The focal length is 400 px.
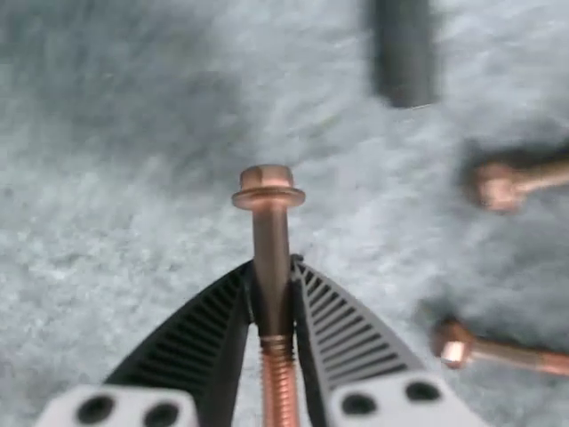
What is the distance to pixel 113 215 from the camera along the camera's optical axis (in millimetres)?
155

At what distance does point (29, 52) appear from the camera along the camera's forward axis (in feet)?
0.453

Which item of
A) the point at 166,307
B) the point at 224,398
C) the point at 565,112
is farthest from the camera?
the point at 166,307

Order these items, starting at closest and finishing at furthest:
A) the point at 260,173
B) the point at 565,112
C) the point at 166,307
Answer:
the point at 260,173 < the point at 565,112 < the point at 166,307

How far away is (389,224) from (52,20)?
138mm

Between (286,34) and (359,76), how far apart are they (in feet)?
0.092

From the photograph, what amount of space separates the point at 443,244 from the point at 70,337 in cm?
15.9

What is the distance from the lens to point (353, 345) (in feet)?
0.292

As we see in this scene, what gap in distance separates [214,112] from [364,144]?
0.055m

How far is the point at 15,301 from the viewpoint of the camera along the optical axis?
16.7 cm

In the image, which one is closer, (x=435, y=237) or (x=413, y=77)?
(x=413, y=77)

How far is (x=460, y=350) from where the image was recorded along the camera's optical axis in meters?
0.155

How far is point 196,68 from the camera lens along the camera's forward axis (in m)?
0.138

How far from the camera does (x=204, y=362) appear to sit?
0.287ft

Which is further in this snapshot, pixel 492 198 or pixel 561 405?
pixel 561 405

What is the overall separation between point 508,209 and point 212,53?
113 millimetres

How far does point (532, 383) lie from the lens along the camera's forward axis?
0.175 meters

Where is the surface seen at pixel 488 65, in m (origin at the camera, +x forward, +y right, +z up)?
(0.135, 0.068, 0.050)

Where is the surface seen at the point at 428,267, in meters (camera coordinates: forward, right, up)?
(0.158, 0.057, -0.021)

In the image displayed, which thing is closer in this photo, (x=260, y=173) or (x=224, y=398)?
(x=224, y=398)

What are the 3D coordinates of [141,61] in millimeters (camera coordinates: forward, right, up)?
(138, -49, 52)

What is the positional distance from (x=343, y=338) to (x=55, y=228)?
124 millimetres

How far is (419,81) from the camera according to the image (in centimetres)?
13.1
